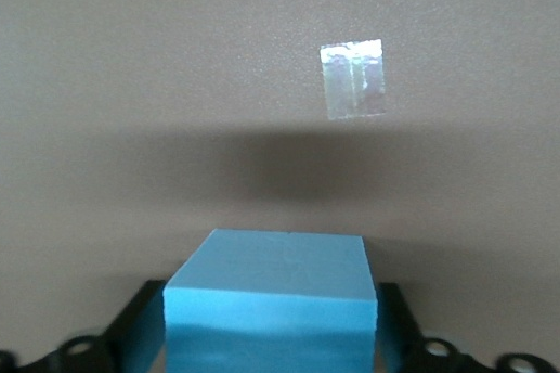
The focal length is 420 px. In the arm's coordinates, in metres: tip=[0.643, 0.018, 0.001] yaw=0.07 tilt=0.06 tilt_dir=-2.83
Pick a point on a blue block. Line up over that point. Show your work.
Blue block: pixel (272, 310)
Spot straight below the gripper: (272, 295)
Offset right in the picture ≈ 0.006 m
Offset up in the picture ≈ 0.017 m, after correcting for the viewing angle (in raw pixels, the point is below the landing spot)
Picture right, in the arm's axes = (cos(yaw), sin(yaw)) = (cos(0.07), sin(0.07)) = (0.998, 0.070)
Picture up, in the arm's axes = (-sin(yaw), cos(yaw)) = (-0.070, 0.998)
Move = offset right · picture right + offset up · picture up = 0.006 · (0.998, 0.070) + 0.017 · (-0.070, 0.998) = (0.005, 0.017) m
Target = tip + move = (0.643, 0.018) + (0.005, 0.017) = (0.648, 0.035) m
Distance to move = √(0.005² + 0.017²) = 0.018 m
Lined up to begin with (within 0.02 m)? 0.018 < 0.02, so yes
